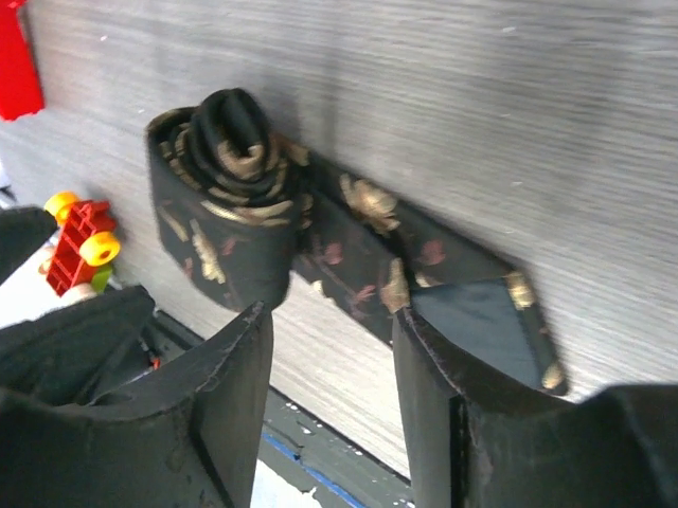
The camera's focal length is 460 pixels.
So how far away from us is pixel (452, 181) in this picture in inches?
6.8 inches
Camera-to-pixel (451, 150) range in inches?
6.6 inches
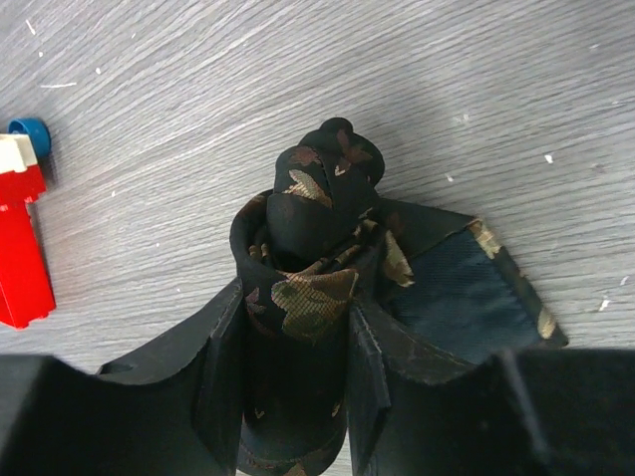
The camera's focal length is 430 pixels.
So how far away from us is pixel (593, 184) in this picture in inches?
5.9 inches
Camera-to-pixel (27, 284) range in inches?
12.1 inches
